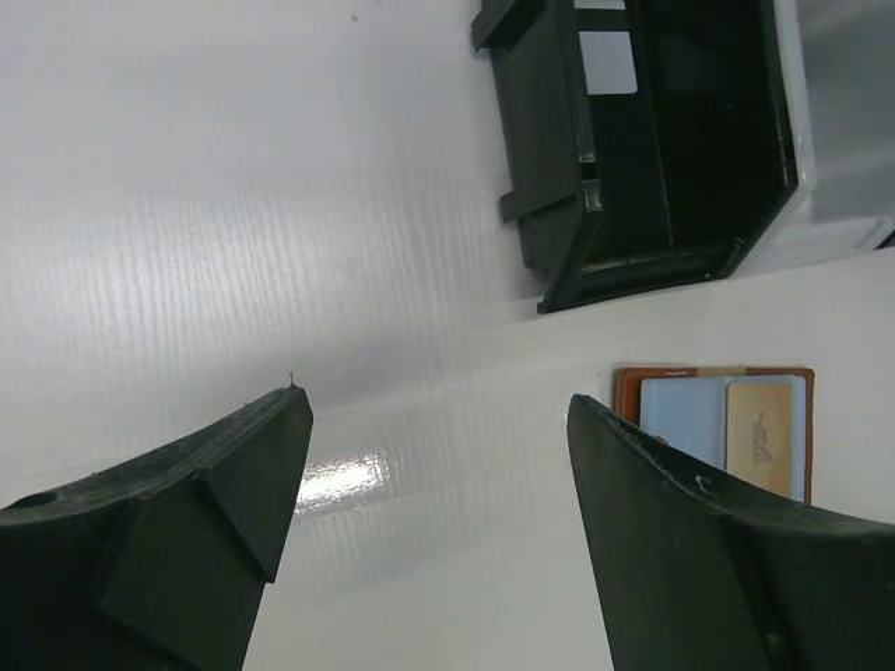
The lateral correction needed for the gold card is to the right.
